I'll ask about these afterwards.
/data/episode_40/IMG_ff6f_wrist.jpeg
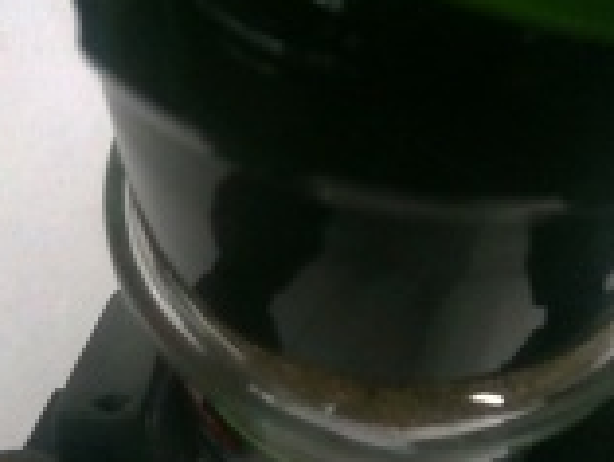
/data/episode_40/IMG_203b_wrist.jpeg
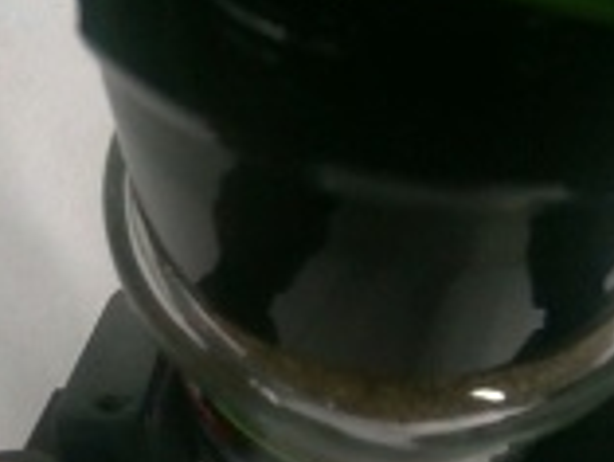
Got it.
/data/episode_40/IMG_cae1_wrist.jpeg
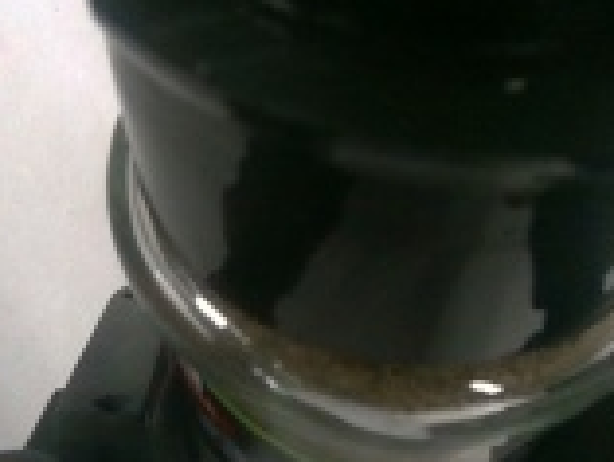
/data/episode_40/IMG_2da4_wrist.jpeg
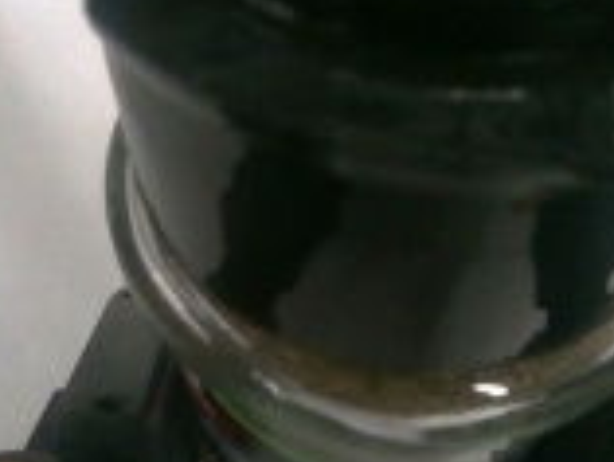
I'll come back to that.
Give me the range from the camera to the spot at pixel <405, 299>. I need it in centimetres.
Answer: 5.0 cm
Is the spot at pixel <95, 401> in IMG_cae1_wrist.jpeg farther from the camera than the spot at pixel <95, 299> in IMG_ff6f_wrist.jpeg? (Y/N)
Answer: N
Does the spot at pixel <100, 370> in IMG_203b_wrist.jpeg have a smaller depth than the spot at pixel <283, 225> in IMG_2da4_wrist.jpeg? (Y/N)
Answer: N
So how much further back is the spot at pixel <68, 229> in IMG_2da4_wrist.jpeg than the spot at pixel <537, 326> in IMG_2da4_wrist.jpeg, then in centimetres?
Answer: 9.7 cm
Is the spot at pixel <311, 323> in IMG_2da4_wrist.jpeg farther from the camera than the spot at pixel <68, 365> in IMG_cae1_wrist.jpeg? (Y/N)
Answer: N
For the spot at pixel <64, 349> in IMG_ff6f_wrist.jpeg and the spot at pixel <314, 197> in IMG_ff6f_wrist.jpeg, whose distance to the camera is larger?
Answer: The spot at pixel <64, 349> in IMG_ff6f_wrist.jpeg
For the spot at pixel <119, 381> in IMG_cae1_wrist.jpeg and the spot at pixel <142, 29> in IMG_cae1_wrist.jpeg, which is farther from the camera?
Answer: The spot at pixel <119, 381> in IMG_cae1_wrist.jpeg
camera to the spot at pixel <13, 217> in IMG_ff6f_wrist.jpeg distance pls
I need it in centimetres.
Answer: 15.4 cm
